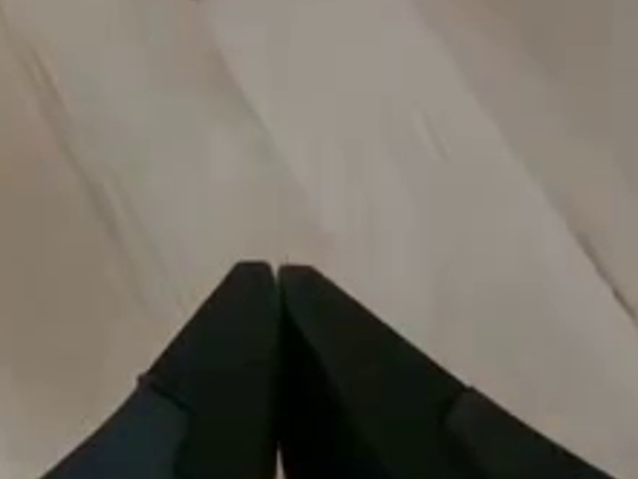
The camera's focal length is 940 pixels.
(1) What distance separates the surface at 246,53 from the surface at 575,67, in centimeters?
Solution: 7.3 cm
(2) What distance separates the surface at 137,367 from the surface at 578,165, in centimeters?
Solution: 10.6 cm
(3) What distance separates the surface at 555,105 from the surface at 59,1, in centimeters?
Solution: 12.2 cm
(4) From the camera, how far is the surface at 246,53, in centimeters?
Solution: I'd estimate 21.9 cm.
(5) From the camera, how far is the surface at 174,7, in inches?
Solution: 8.8 in, roughly.
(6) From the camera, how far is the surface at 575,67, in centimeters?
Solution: I'd say 20.9 cm.
